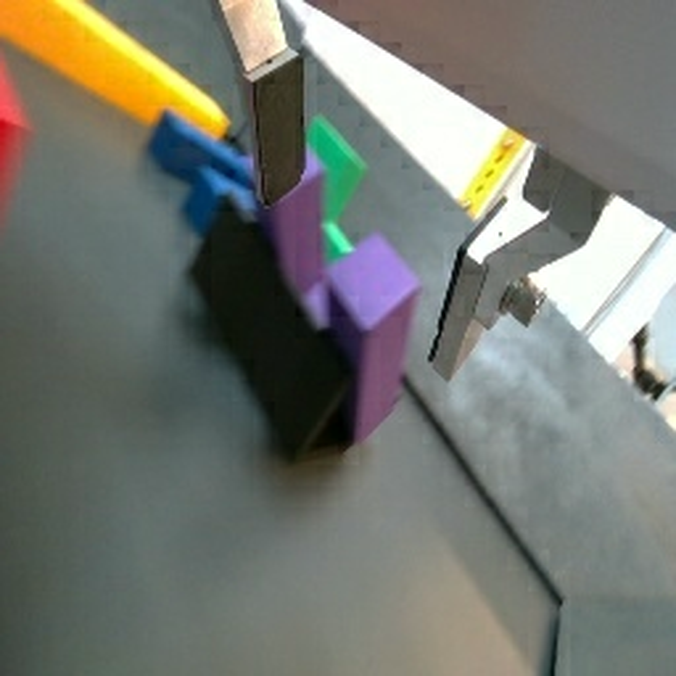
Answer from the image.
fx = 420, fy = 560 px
1. Which one is less deep in the scene, the spot at pixel [508, 611] or the spot at pixel [526, 376]?
The spot at pixel [508, 611].
2. Which one is less deep in the scene, the spot at pixel [606, 473] or the spot at pixel [323, 553]?
The spot at pixel [323, 553].
3. Which one is less deep in the scene, the spot at pixel [323, 175] or the spot at pixel [429, 373]?
The spot at pixel [323, 175].
4. Compute the norm of the vector from the spot at pixel [323, 175] to the spot at pixel [508, 611].
~24.1 cm.
5. Quick sanity check: the spot at pixel [521, 571] more than 20 cm out from the camera?
Yes.
6. What's the 3D distance the spot at pixel [323, 553] to the spot at pixel [521, 571]?
~22.6 cm.
